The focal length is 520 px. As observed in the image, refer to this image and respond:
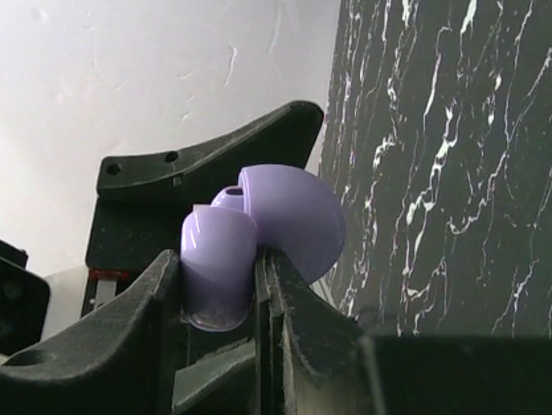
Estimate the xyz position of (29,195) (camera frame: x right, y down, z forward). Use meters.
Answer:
(-0.381, -0.018, 0.785)

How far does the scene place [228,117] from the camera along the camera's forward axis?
779 mm

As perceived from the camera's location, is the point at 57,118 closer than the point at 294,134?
No

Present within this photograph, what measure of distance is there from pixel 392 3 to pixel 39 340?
0.442 m

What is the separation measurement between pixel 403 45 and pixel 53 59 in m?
0.500

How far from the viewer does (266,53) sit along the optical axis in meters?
0.752

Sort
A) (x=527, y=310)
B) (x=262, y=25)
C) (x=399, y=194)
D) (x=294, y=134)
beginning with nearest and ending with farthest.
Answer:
(x=294, y=134), (x=527, y=310), (x=399, y=194), (x=262, y=25)

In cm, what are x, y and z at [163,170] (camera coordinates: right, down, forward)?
(-5.5, -1.8, 25.2)

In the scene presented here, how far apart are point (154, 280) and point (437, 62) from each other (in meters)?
0.353

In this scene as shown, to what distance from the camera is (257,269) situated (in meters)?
0.129

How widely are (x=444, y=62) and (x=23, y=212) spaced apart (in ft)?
2.186

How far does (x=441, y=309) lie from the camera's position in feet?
1.240

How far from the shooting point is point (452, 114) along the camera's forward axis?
378 mm

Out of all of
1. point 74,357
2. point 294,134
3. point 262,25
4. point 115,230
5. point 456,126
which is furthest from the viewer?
point 262,25

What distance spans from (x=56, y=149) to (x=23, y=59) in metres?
0.136

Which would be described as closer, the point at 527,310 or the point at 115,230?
the point at 115,230

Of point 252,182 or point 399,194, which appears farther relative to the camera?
point 399,194

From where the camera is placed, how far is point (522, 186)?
0.963 ft

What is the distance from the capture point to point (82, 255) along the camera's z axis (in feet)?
2.719

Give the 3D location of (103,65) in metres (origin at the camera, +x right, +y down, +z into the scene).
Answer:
(-0.248, -0.204, 0.733)

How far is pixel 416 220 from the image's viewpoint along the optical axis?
0.430 meters

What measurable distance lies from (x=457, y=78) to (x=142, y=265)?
0.259 m

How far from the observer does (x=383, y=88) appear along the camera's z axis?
0.524 metres
